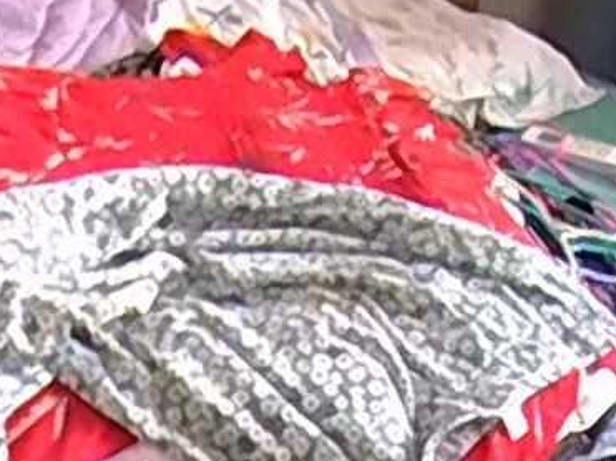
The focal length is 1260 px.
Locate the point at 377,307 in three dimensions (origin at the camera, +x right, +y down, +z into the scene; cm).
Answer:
(4.9, 5.3, 86.9)

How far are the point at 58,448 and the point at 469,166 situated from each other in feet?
1.53

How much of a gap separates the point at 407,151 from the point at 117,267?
1.026ft

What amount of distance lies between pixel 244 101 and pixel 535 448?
0.43 m

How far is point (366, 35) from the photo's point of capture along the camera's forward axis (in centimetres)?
138.7

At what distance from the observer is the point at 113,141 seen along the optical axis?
1047mm

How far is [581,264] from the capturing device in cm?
105.9

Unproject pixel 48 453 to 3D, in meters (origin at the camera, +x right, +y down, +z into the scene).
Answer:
(-0.154, 0.134, 0.779)

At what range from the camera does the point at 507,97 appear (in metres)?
1.46

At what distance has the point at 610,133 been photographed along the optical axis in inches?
58.67

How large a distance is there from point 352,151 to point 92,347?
0.35m

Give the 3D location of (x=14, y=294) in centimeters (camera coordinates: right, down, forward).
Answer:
(-18.7, 4.1, 83.0)

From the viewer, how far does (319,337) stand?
844 mm

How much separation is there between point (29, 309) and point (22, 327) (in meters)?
0.01

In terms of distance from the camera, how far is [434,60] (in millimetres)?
1379

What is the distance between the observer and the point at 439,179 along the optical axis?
3.454 ft

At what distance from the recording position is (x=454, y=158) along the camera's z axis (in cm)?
109.0
